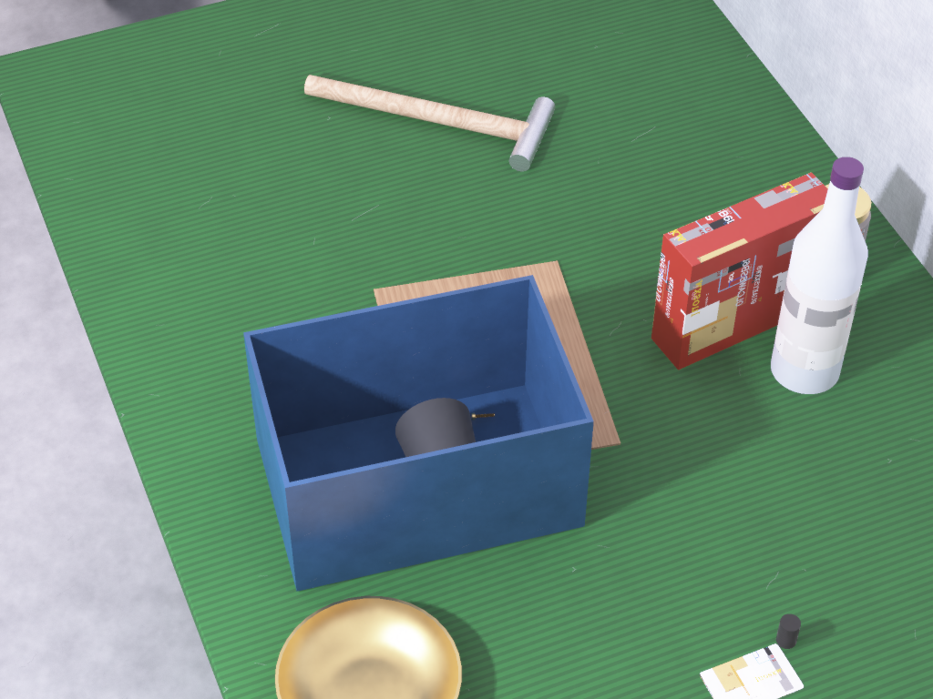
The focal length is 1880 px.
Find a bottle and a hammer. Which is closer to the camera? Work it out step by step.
Bottle: at (822, 288), depth: about 191.9 cm
Hammer: at (445, 115), depth: about 230.7 cm
Depths: 191.9 < 230.7
Closer: bottle
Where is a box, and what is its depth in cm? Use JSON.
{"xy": [730, 271], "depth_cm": 198.3}
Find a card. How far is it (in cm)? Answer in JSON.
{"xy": [753, 676], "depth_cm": 180.7}
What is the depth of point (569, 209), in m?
2.229
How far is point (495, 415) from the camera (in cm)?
201.3
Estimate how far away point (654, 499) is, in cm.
194.7
